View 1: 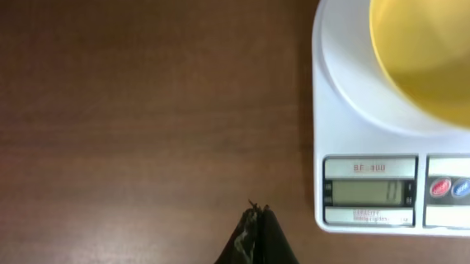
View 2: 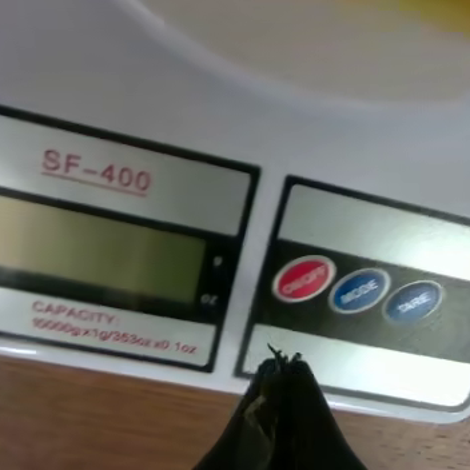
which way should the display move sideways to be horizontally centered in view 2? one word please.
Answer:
Right.
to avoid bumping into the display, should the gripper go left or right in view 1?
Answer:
Left.
